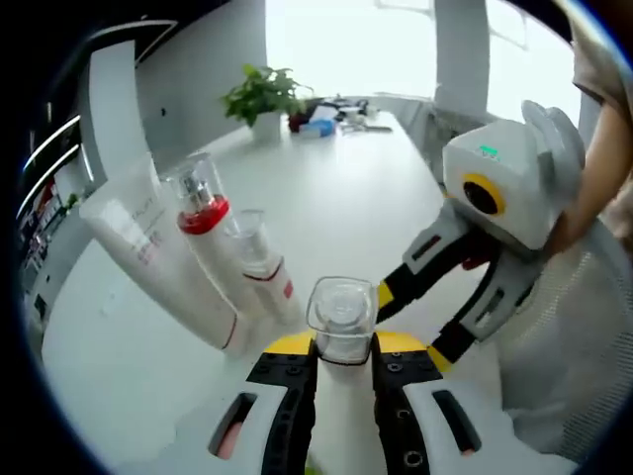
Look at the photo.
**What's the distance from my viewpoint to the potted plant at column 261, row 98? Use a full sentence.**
In camera coordinates, the potted plant at column 261, row 98 has a depth of 649 mm.

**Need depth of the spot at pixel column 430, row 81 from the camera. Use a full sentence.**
In this image, the depth of the spot at pixel column 430, row 81 is roughly 1486 mm.

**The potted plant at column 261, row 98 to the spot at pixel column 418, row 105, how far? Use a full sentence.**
The Euclidean distance from the potted plant at column 261, row 98 to the spot at pixel column 418, row 105 measures 1595 mm.

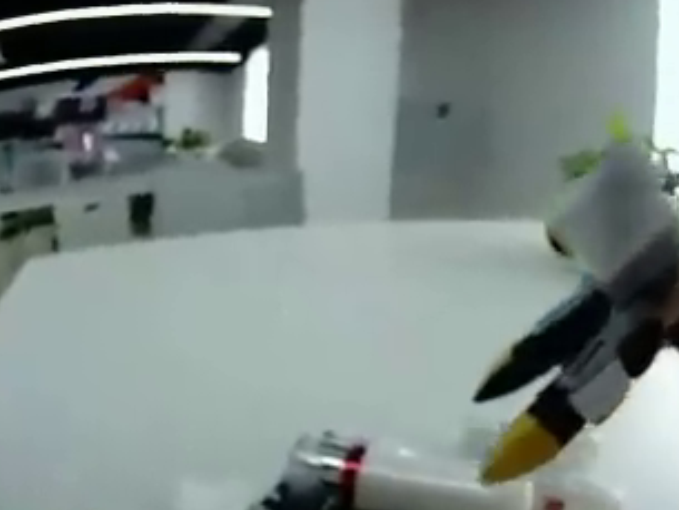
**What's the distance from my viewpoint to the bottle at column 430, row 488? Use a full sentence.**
In camera coordinates, the bottle at column 430, row 488 has a depth of 269 mm.

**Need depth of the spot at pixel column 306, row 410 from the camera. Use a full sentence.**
In this image, the depth of the spot at pixel column 306, row 410 is roughly 420 mm.

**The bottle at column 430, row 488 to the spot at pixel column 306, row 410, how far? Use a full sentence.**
The Euclidean distance from the bottle at column 430, row 488 to the spot at pixel column 306, row 410 measures 176 mm.

